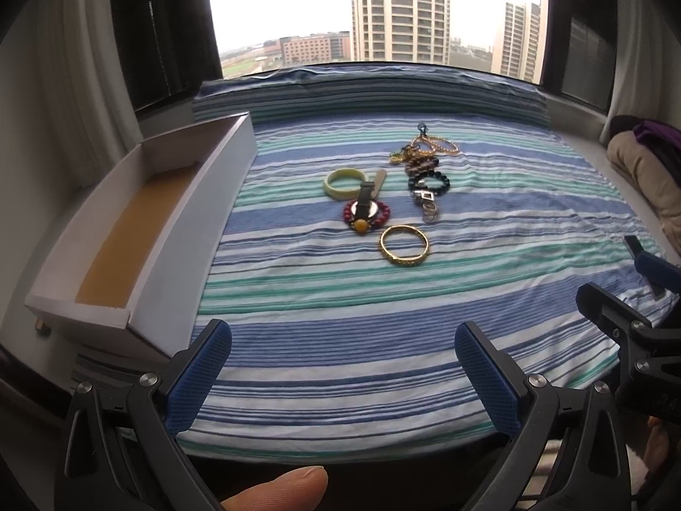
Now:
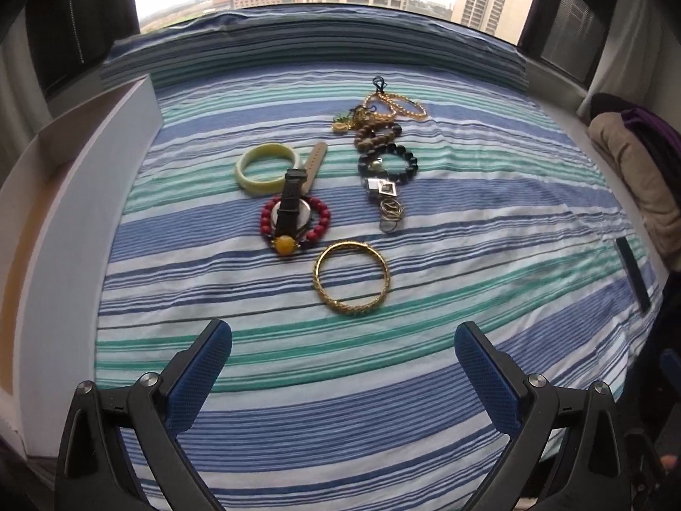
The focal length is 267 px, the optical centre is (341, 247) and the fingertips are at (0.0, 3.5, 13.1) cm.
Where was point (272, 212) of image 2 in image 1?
[351, 207]
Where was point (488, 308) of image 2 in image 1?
[499, 269]
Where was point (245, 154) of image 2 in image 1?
[329, 175]
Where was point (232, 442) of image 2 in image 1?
[313, 342]
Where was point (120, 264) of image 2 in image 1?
[234, 235]
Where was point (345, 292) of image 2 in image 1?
[399, 253]
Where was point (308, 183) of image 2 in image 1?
[375, 193]
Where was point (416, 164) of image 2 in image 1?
[448, 183]
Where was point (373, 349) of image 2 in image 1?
[418, 285]
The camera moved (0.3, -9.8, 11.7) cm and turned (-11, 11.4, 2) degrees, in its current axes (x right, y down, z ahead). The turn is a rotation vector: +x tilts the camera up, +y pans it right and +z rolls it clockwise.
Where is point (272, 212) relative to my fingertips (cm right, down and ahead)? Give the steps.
Same point in image 1: (351, 207)
Lens distortion: small
With the camera's turn undone = (351, 207) rotated by (11, -11.4, -2) degrees = (294, 152)
Disparity in y = 152 - 212 = -60 px
Pixels from centre = 152 - 247 = -95 px
Depth = (focal length · move down - pixels from centre · move ahead) / disparity = (267 · (-9.8) - (-95) · 11.7) / (-60) = (-2616.6 - (-1111.5)) / (-60) = -1505.1 / (-60) = 25.1 cm
Right of the camera ≈ -6.7 cm
Down from the camera ≈ -3.3 cm
From the fingertips = (right, down, depth) - fingertips = (-6.7, -3.3, 25.1) - (0.0, 3.5, 13.1) = (-6.7, -6.8, 12.0) cm
Between the fingers? no
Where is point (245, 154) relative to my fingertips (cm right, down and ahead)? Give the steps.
Same point in image 1: (329, 175)
Lens distortion: too large to triangulate
Depth ≈ 29.4 cm
Right of the camera ≈ -11.6 cm
Down from the camera ≈ -11.2 cm
From the fingertips = (right, down, depth) - fingertips = (-11.6, -11.2, 29.4) - (0.0, 3.5, 13.1) = (-11.6, -14.7, 16.3) cm
Between the fingers? no
